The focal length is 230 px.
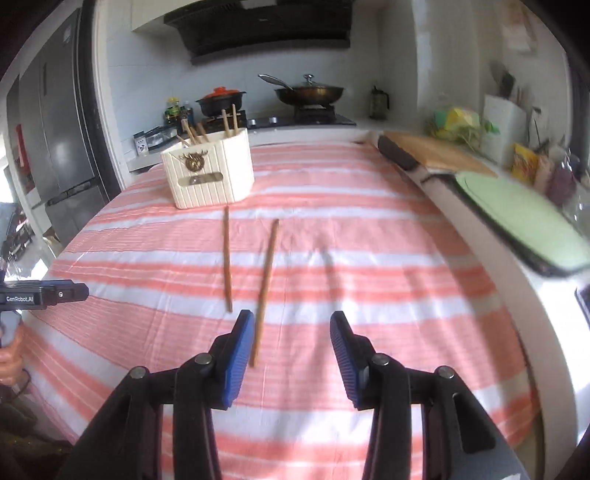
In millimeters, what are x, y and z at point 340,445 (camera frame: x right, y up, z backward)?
(36, -137, -118)

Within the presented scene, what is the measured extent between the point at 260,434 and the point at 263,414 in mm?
17

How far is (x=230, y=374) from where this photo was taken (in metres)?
0.071

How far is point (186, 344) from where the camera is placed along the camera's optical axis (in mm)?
195

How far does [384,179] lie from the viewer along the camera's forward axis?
1.501 ft

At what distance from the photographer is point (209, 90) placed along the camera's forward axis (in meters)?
1.030

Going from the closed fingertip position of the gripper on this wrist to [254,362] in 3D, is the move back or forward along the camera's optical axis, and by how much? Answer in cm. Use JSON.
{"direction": "forward", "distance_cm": 5.3}

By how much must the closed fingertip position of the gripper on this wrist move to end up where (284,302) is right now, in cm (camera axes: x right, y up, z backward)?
(-0.8, -1.3, -10.3)

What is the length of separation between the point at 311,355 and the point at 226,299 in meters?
0.112

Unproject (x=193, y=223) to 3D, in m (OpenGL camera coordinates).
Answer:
(-0.170, 0.056, -0.367)

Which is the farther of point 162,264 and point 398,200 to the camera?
point 398,200

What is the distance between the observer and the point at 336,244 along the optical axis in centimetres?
29.7

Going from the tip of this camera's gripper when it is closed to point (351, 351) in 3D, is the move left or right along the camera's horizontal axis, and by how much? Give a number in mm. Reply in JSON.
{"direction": "right", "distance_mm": 23}

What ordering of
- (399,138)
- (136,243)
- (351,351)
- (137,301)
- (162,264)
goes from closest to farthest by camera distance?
(351,351) → (137,301) → (162,264) → (136,243) → (399,138)

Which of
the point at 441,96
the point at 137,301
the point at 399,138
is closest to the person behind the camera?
the point at 137,301

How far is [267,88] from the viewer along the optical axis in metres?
1.041

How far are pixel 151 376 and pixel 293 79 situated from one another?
140.1 cm

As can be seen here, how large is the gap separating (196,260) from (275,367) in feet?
0.617

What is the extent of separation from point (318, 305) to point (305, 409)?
0.106 m

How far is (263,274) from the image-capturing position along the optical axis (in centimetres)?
26.5

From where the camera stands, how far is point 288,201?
1.299ft

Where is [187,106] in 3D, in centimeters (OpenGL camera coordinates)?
(-62.3, 89.0, -103.9)

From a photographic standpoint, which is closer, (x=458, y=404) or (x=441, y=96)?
(x=458, y=404)

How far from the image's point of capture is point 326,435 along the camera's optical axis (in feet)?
0.411

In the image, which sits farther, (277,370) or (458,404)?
(277,370)

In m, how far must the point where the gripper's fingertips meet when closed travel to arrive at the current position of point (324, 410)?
0.085

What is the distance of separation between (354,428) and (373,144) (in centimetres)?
78.7
